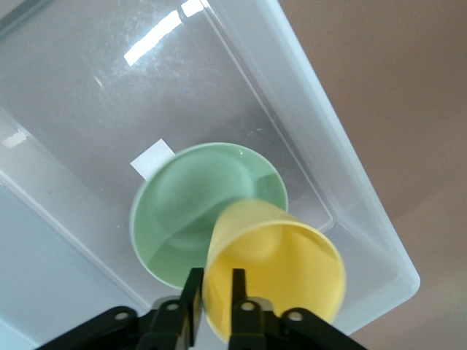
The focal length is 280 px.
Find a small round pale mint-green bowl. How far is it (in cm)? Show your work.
Pixel: (198, 208)
Opposite edges: (135, 253), (264, 158)
Apparent size = √((264 − 135)² + (253 − 158)²) = 160 px
Actual size ≈ 13.2 cm
Distance = focal length × actual size ÷ apparent size = 280 × 13.2 ÷ 160 = 23.1 cm
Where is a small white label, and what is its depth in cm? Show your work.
Pixel: (152, 160)
Opposite edges: (138, 171), (167, 145)
Apparent size = √((167 − 138)² + (171 − 145)²) = 39 px
Actual size ≈ 3.5 cm
Distance = focal length × actual size ÷ apparent size = 280 × 3.5 ÷ 39 = 25.1 cm
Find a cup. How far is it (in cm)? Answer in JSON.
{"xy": [276, 263], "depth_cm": 22.2}
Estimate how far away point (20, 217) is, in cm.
23.9
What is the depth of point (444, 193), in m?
0.296
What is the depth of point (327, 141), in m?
0.182
